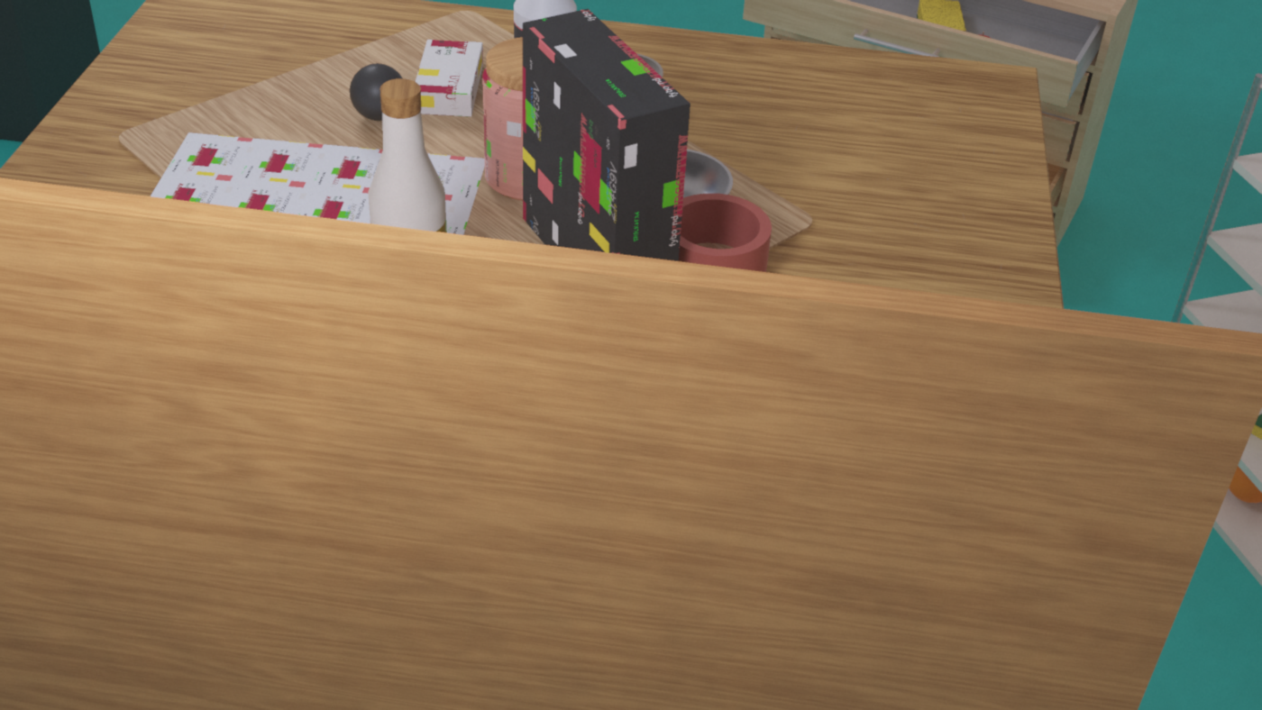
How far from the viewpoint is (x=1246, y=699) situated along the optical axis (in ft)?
7.116

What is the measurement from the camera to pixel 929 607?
95.6cm

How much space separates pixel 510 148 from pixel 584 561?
0.541 meters

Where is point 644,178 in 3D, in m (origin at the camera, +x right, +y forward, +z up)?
(0.011, 1.226, 0.141)

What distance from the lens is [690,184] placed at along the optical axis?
146.7cm

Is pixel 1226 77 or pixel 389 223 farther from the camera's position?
pixel 1226 77

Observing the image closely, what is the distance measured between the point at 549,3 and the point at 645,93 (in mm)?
346

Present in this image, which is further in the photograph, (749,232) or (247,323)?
(749,232)

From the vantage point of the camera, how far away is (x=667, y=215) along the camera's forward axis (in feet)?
4.144

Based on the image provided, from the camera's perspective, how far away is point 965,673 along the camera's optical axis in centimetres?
99.0

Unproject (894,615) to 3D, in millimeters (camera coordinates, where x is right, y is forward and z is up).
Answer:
(166, 966, -165)

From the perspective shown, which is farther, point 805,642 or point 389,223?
point 389,223

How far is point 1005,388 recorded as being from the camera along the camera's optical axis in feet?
2.750

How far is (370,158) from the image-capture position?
58.67 inches

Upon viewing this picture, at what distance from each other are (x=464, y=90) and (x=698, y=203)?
0.314m

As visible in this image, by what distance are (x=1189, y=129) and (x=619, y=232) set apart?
2.495 meters

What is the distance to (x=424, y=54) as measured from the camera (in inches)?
62.91

